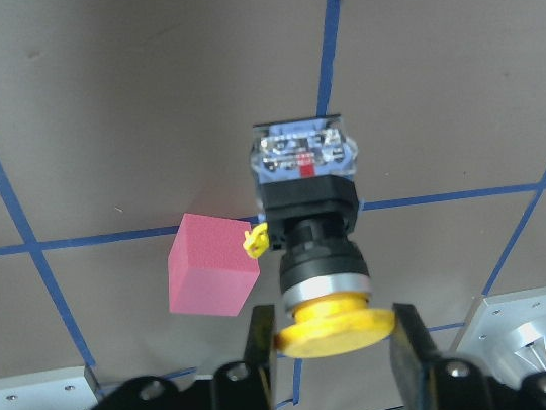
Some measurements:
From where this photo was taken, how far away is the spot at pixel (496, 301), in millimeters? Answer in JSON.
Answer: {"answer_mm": 595}
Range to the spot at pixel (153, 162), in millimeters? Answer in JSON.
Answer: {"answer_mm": 367}
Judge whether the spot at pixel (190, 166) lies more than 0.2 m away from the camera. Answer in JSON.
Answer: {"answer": true}
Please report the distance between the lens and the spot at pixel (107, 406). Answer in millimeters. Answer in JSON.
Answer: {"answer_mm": 99}
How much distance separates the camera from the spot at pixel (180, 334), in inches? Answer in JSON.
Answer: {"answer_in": 20.8}
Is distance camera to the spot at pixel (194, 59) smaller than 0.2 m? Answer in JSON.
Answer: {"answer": false}
